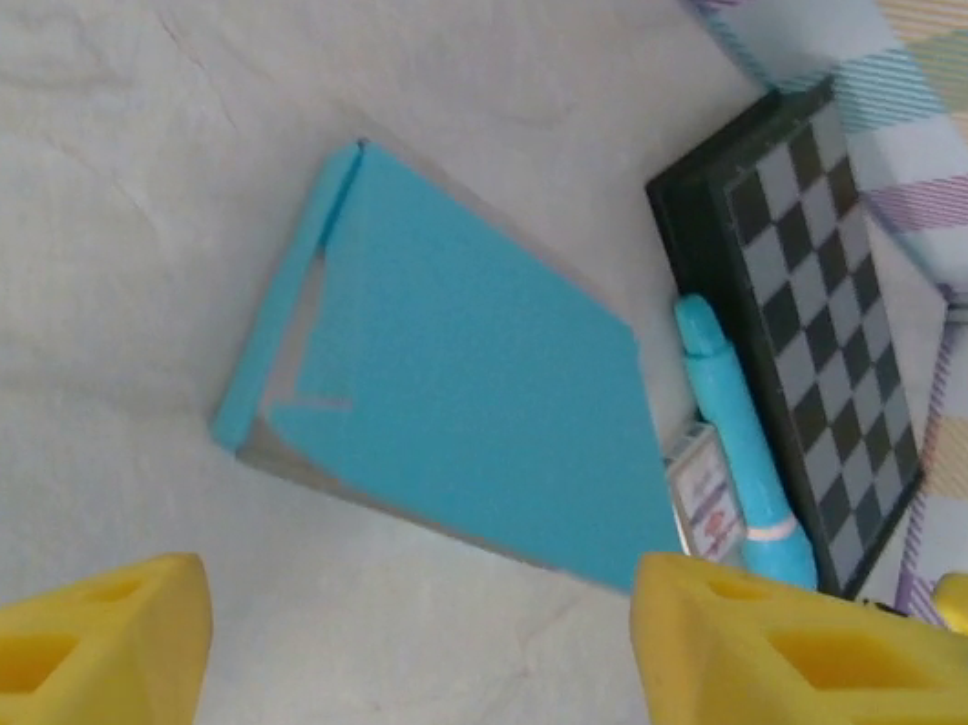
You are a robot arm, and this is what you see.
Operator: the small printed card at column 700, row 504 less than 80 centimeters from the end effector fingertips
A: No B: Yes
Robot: B
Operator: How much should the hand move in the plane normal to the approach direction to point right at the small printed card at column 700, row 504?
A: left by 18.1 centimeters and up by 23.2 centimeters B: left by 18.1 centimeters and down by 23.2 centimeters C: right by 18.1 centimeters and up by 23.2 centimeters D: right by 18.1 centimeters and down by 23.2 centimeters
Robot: D
